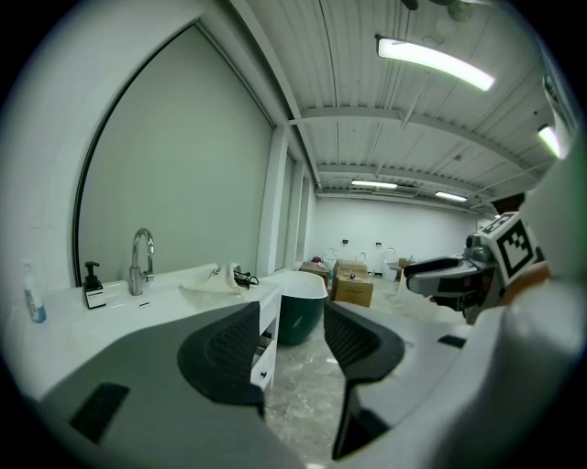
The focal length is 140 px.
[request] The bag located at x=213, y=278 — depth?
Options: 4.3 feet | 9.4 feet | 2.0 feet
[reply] 2.0 feet
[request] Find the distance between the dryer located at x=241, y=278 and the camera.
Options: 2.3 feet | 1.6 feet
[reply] 2.3 feet
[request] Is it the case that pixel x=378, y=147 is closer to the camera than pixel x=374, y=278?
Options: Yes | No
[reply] Yes
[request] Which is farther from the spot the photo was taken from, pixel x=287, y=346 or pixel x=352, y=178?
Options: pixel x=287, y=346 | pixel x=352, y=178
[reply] pixel x=352, y=178
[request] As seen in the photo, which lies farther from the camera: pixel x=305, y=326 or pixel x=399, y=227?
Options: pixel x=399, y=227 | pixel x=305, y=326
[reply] pixel x=399, y=227
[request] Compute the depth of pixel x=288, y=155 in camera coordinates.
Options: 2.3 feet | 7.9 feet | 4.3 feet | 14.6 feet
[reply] 7.9 feet
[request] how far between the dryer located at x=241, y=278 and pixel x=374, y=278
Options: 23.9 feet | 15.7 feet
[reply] 15.7 feet
